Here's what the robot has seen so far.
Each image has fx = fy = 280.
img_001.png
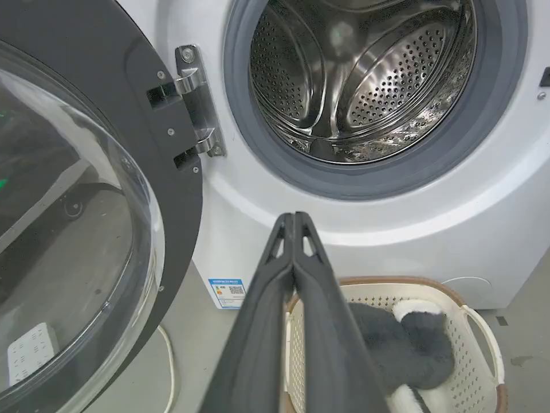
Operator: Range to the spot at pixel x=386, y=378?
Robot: 0.422 m
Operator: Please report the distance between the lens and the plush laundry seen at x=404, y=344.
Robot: 0.434 m
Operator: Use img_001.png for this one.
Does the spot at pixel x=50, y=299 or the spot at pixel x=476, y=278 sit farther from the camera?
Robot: the spot at pixel x=476, y=278
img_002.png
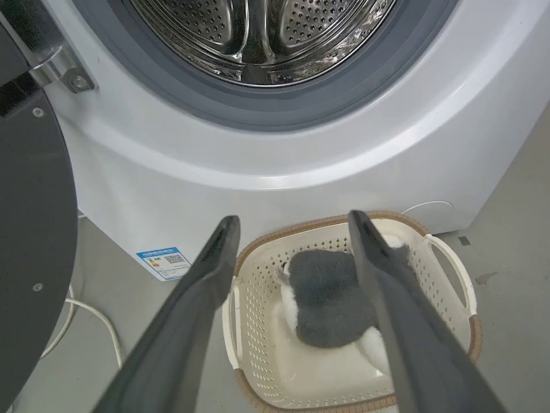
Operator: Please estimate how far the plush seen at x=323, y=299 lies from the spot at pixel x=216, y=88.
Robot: 0.306 m
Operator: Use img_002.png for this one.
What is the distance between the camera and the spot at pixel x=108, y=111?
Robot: 0.298 m
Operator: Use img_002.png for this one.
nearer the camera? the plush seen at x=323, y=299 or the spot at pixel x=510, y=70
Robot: the spot at pixel x=510, y=70
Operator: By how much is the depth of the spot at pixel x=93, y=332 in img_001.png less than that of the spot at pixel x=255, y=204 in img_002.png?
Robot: 0.101 m
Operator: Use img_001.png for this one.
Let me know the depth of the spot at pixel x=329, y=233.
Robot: 0.467 m
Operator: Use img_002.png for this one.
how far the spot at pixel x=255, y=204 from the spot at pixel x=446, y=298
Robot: 0.293 m
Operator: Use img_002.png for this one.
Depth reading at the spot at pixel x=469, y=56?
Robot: 0.271 m
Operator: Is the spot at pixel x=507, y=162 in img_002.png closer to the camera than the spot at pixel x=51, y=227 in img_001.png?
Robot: no
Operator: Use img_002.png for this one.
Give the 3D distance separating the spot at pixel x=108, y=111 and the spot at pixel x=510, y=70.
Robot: 0.424 m
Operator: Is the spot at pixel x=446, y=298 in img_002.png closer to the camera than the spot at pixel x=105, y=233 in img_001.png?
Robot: no
